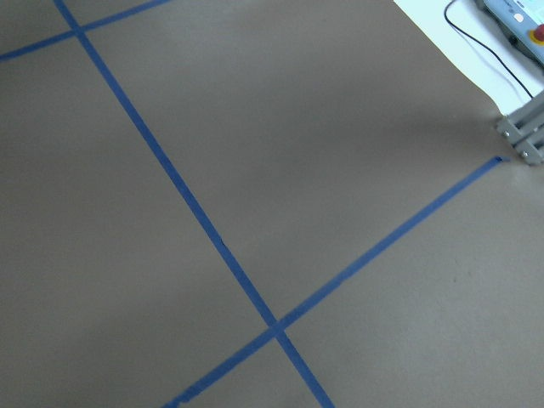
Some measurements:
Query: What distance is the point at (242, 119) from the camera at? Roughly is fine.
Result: 0.45 metres from the camera.
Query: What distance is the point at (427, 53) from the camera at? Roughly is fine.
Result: 0.53 metres from the camera.
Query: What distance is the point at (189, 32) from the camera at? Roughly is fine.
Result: 0.48 metres from the camera.
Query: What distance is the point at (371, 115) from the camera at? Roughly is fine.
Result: 0.48 metres from the camera.
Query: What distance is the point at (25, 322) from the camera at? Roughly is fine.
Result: 0.34 metres from the camera.
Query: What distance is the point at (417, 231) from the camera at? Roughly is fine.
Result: 0.43 metres from the camera.
